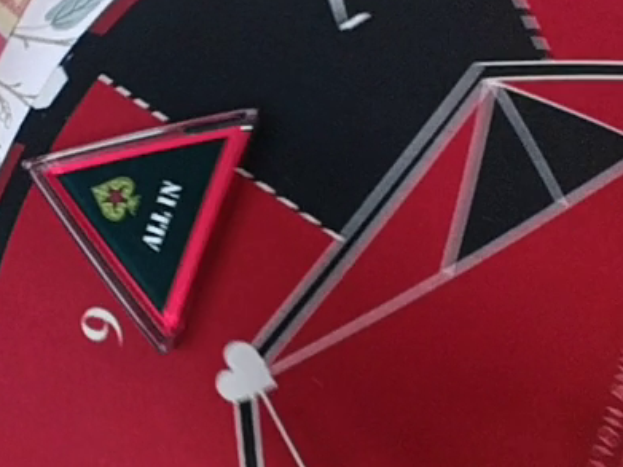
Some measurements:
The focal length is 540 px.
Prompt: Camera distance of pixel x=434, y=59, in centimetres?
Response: Roughly 15.4 centimetres

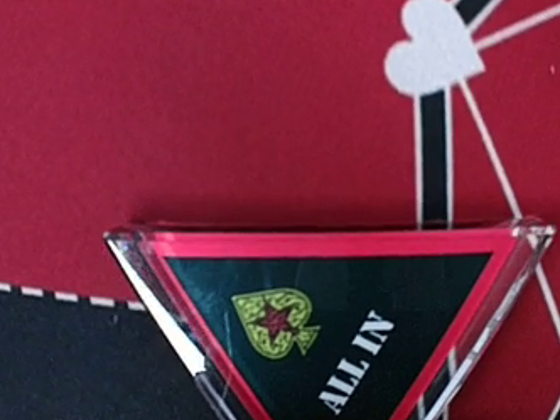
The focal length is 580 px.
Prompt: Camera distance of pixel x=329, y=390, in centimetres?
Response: Roughly 9.0 centimetres

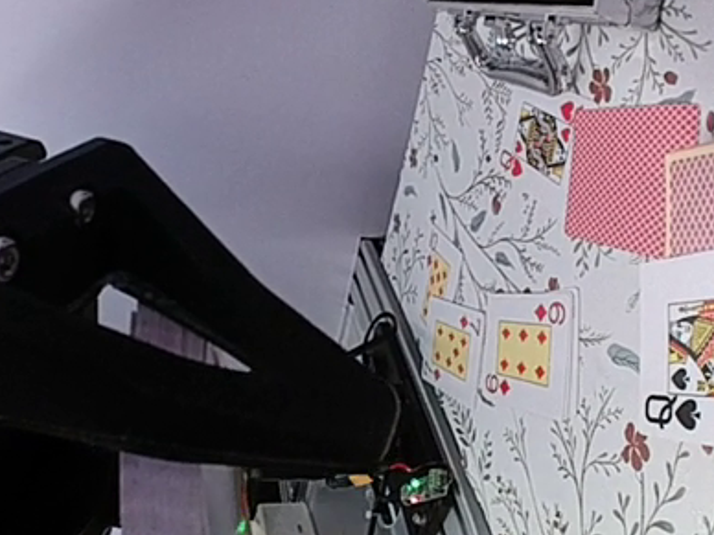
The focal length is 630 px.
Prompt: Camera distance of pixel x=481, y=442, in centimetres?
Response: Roughly 37.7 centimetres

